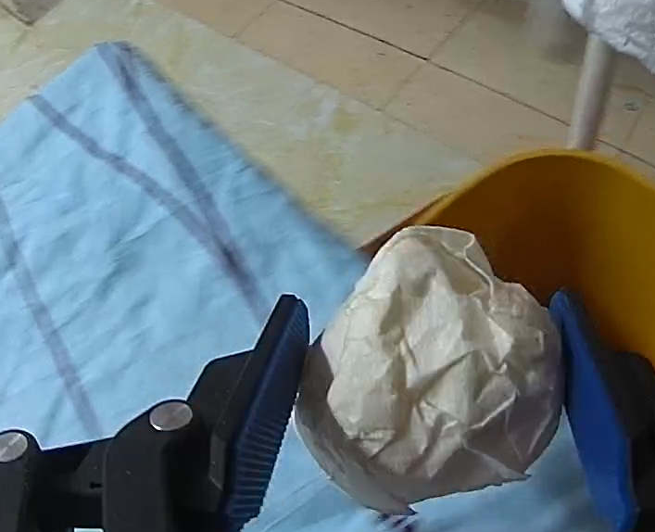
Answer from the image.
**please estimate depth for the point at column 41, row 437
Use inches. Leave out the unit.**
7.9

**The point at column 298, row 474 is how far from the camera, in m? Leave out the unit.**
0.179

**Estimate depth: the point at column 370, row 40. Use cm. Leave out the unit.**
132.5

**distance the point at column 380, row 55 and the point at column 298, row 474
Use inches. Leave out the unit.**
49.6

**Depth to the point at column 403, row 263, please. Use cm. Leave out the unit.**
11.1

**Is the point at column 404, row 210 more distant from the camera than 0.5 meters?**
Yes.

